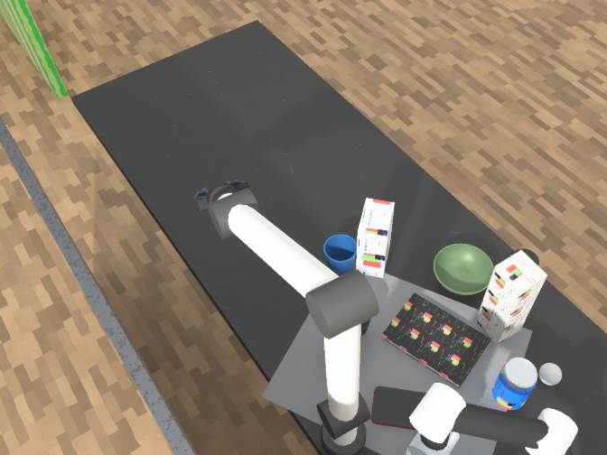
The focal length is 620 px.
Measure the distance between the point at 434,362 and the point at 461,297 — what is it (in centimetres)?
18.4

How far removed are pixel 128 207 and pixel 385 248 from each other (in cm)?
167.3

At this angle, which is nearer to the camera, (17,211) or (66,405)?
(66,405)

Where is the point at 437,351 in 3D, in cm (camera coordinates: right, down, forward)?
(28.3, 26.2, 128.7)

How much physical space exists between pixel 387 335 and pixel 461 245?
28.5cm

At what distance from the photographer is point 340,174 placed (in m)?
1.621

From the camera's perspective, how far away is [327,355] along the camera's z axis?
35.07 inches

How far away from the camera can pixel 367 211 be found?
4.381 ft

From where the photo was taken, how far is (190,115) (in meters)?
1.787

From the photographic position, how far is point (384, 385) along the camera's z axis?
49.72 inches

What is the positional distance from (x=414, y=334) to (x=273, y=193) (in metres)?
0.527

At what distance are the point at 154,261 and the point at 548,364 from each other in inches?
67.26

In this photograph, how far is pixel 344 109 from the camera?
5.817 ft

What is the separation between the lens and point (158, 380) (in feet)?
7.256

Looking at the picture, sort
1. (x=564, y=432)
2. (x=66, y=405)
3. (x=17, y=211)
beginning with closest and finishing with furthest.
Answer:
(x=564, y=432) → (x=66, y=405) → (x=17, y=211)

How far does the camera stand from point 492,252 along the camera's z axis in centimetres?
144.9

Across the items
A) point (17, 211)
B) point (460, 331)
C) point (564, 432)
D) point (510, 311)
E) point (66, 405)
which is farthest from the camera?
point (17, 211)

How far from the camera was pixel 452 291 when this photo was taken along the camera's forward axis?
1343 mm

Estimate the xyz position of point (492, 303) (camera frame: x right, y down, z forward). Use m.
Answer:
(0.387, 0.156, 1.241)

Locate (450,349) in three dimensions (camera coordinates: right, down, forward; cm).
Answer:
(31.0, 25.9, 128.8)

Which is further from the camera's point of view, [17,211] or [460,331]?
[17,211]

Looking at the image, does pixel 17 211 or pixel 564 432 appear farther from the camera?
pixel 17 211

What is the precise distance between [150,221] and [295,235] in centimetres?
130.9
